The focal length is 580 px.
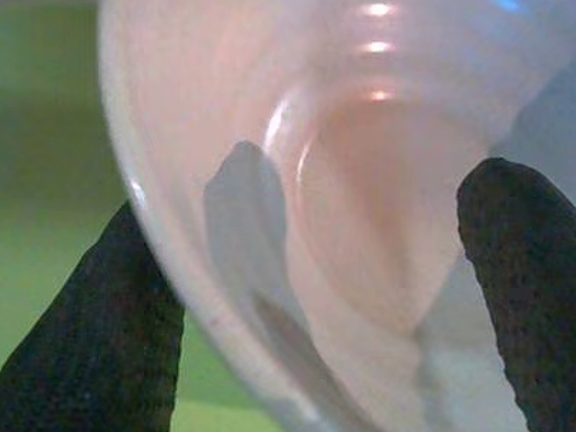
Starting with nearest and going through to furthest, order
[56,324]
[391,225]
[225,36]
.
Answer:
[56,324]
[225,36]
[391,225]

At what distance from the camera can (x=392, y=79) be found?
15.4 cm

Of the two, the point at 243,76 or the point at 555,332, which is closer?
the point at 555,332

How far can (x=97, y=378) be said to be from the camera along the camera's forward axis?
64 mm

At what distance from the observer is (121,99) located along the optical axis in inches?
2.94

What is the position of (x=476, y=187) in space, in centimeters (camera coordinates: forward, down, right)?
(9.8, -0.5, 3.2)

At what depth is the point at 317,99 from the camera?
14.7 cm

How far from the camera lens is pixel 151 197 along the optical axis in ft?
0.238

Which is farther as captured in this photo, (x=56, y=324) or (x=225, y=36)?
(x=225, y=36)

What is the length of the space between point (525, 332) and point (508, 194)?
0.071ft

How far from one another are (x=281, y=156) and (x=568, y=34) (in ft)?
0.276

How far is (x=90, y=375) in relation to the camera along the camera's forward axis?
0.064 metres

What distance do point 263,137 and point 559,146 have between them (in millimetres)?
81

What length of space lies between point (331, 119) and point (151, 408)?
3.74 inches

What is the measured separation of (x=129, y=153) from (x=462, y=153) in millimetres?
103

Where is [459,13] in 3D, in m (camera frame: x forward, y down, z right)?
(0.152, -0.054, 0.046)

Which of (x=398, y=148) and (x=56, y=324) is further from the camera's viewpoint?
(x=398, y=148)

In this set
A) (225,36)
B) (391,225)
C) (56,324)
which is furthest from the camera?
(391,225)

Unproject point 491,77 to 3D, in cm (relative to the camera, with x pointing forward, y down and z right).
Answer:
(15.6, -3.8, 5.5)

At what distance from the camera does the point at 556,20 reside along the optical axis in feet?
0.492

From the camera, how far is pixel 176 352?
0.082 meters

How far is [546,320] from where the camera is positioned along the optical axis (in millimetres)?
73
